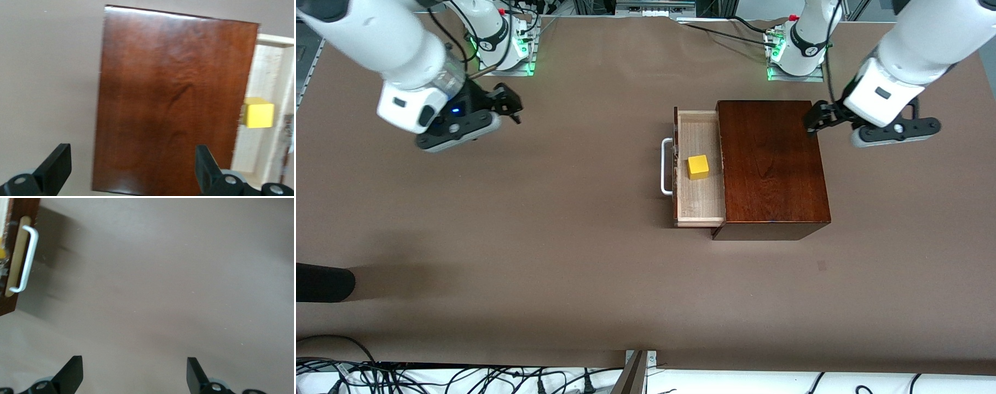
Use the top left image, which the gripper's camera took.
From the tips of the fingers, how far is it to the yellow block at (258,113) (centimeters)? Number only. 33.9
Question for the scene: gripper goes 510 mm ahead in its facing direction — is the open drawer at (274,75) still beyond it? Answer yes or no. No
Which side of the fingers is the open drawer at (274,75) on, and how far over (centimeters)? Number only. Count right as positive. 28.2
